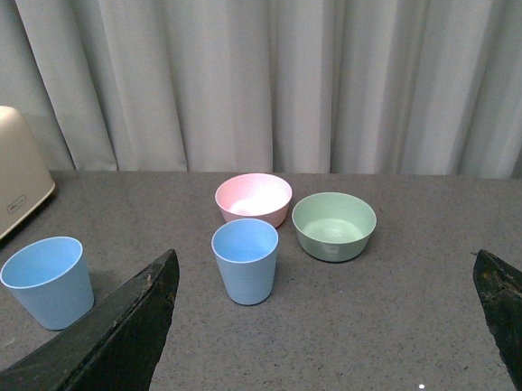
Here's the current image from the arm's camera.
Prompt: Would you mind estimating how wide the green bowl at column 334, row 223 is?
Response: 11.3 centimeters

